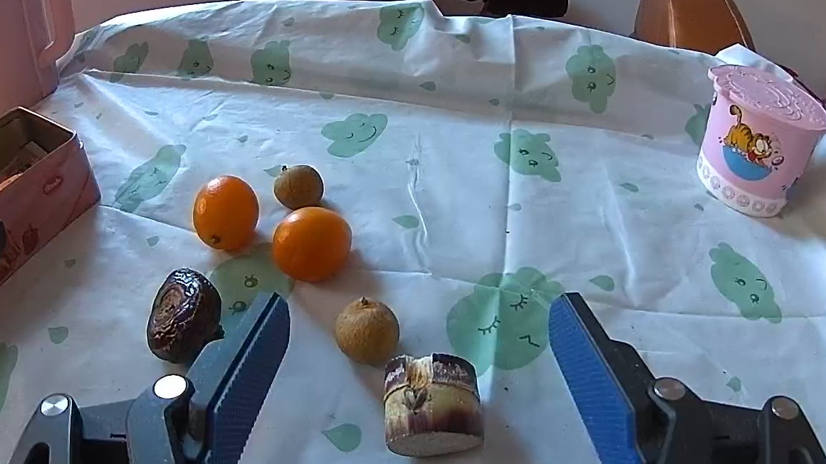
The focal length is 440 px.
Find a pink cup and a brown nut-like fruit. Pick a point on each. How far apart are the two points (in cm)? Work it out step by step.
Pink cup: pixel (765, 127), depth ≈ 21.4 cm
Brown nut-like fruit: pixel (366, 333), depth ≈ 15.4 cm
Offset across the image ≈ 26.1 cm
Depth offset = 21.4 − 15.4 = 6.0 cm
Straight-line distance = √(offset across the image² + depth offset²) = √(26.1² + 6.0²) = 26.8 cm
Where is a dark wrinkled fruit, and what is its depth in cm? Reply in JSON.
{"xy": [184, 320], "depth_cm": 14.7}
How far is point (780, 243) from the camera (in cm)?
22.1
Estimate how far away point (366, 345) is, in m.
0.15
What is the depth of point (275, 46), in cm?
37.8
